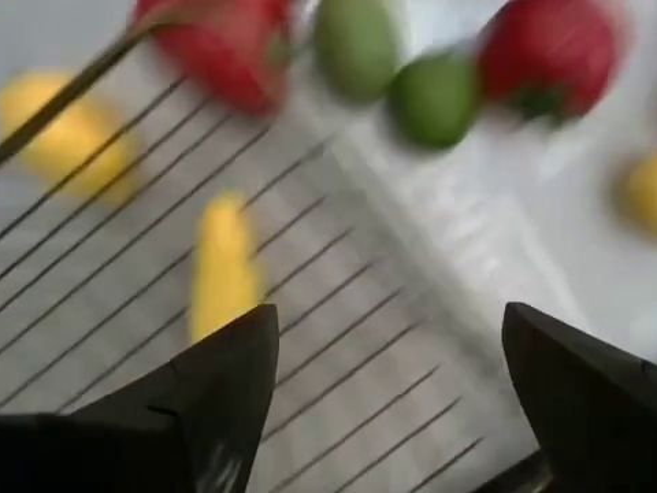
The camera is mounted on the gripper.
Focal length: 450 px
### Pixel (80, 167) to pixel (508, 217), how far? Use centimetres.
About 25.4 centimetres.

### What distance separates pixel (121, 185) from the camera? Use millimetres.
About 253 millimetres.

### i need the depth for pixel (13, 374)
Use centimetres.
About 29.0 centimetres.

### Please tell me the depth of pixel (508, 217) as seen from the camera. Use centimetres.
About 28.8 centimetres.

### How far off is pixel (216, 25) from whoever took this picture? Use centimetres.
About 19.6 centimetres.

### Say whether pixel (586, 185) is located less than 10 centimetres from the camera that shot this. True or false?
False.

